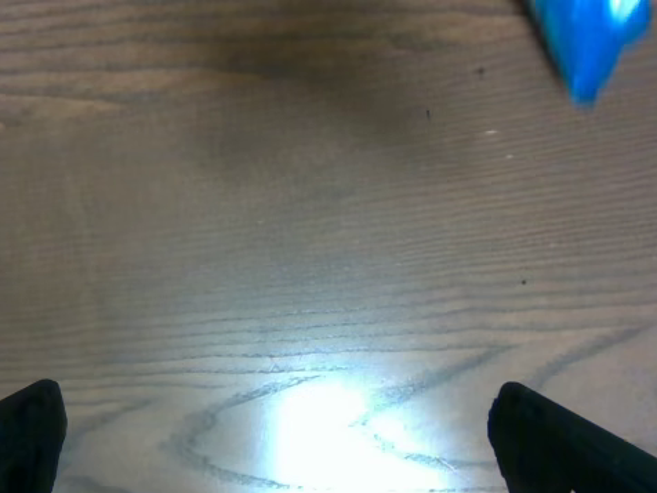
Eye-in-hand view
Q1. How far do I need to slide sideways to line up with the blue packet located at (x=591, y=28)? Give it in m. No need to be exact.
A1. 0.17 m right

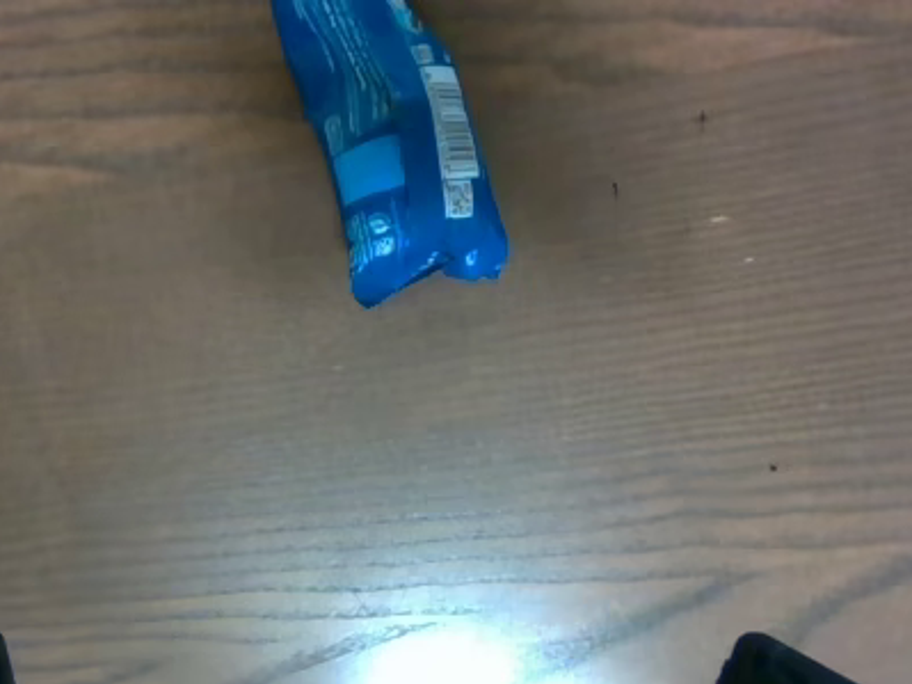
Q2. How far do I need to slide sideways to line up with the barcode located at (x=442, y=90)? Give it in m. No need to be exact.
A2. 0.03 m right

